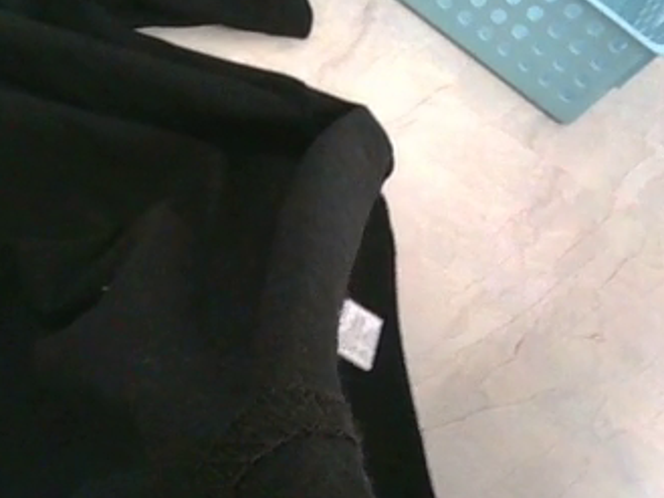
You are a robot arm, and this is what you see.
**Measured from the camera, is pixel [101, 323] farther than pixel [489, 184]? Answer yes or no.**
no

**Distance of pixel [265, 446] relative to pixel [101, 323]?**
228 mm

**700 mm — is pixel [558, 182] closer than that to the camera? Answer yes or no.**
yes

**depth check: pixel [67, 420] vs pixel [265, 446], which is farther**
pixel [67, 420]

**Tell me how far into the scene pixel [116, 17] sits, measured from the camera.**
389 mm

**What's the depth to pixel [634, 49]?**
418 mm

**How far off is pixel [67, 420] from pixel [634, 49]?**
332 mm

